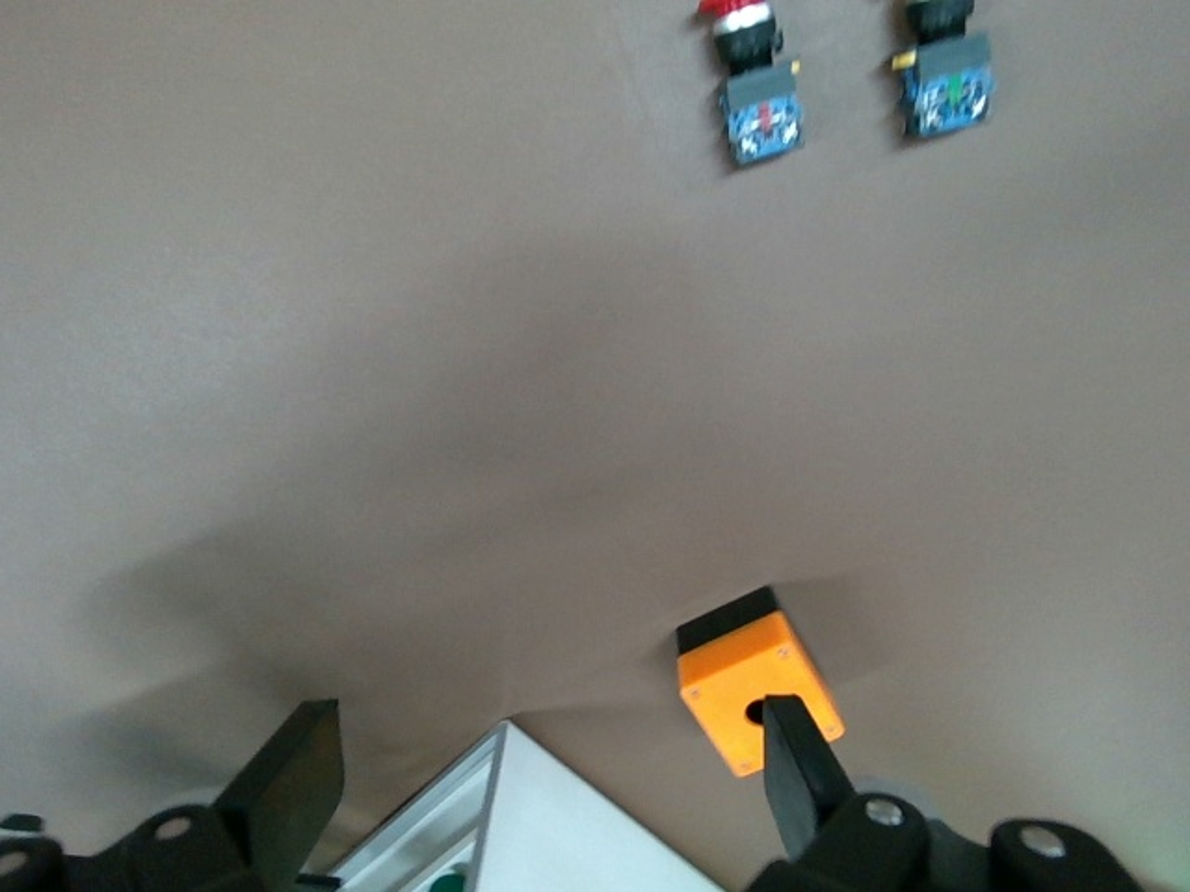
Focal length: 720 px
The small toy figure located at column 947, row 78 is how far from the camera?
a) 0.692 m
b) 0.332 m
b
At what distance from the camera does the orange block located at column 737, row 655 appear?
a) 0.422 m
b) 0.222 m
a
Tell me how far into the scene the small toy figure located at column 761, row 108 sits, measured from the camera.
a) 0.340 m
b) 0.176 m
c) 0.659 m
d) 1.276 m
a
